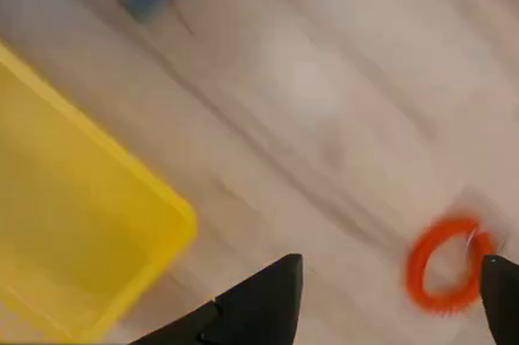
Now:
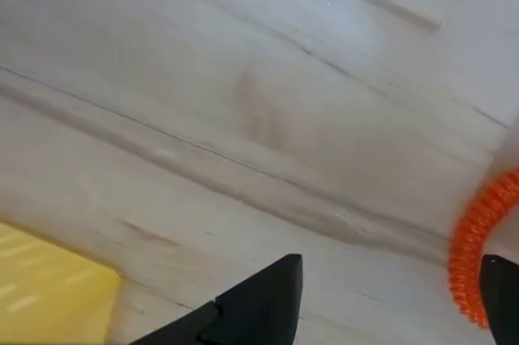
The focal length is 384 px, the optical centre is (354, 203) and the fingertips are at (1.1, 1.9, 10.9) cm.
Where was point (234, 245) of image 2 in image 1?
[280, 214]
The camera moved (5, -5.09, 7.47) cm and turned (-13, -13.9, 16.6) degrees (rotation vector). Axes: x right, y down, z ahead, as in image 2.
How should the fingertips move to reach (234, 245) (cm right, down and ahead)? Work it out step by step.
Match in image 1: (280, 214)
Lens distortion: small
Corrected for the turn = (280, 214) rotated by (13, 13.9, -16.6) degrees = (366, 135)
Shift in x = 366 - 234 = 132 px
Pixels from centre = 366 - 354 = 12 px
Depth = (focal length * move right - pixels from centre * move ahead) / shift = (384 * 5 - 12 * 7.47) / 132 = (1920 - 89.64) / 132 = 1830.36 / 132 = 13.9 cm
Right of the camera = (x - centre x) * depth / focal length = (234 - 354) * 13.9 / 384 = -4.3 cm
Down from the camera = (y - centre y) * depth / focal length = (245 - 203) * 13.9 / 384 = 1.5 cm
From the fingertips = (right, down, depth) - fingertips = (-4.3, 1.5, 13.9) - (1.1, 1.9, 10.9) = (-5.4, -0.4, 3.0) cm
Between the fingers? no
